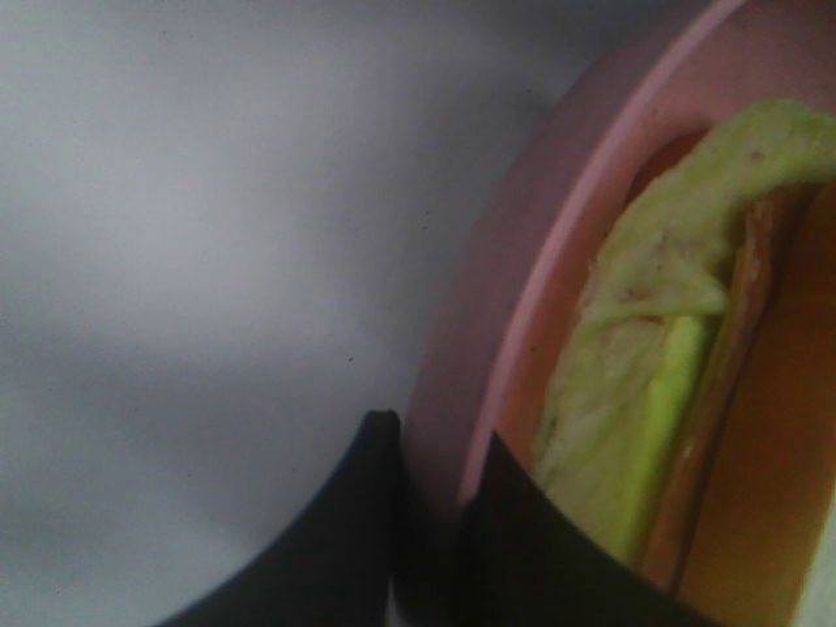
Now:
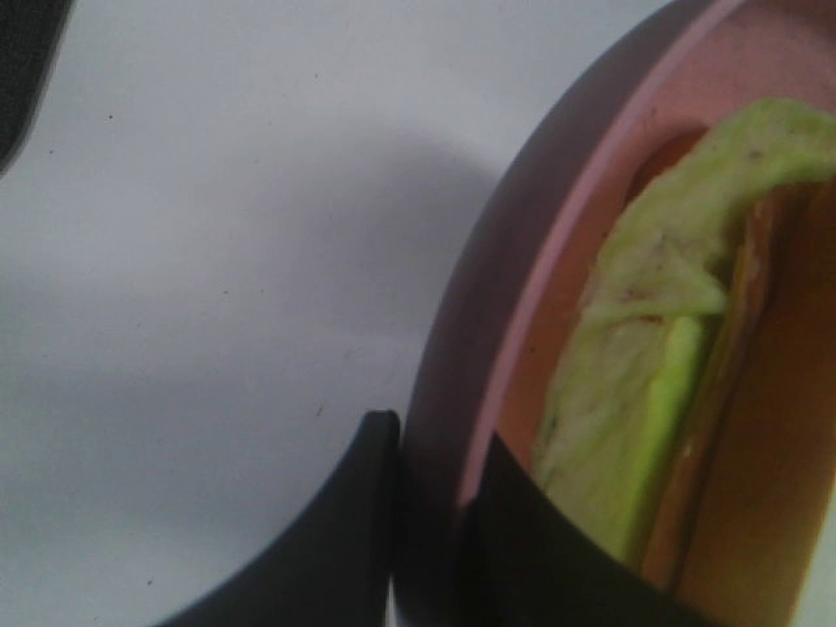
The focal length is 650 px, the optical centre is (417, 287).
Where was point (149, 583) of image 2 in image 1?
out of view
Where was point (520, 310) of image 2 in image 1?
moved
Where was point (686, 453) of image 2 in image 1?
moved
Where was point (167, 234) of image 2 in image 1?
out of view
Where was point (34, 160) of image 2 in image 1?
out of view
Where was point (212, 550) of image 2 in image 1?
out of view
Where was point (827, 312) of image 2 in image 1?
moved
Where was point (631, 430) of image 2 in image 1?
moved
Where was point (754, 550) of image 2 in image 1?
moved
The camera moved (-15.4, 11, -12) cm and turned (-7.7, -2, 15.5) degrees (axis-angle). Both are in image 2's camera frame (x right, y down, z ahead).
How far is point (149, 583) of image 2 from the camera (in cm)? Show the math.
Same point in image 1: out of view, so can't triangulate
Depth ≈ 27.3 cm
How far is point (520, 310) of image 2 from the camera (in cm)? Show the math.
Same point in image 1: it moved, so can't triangulate
Depth ≈ 8.5 cm
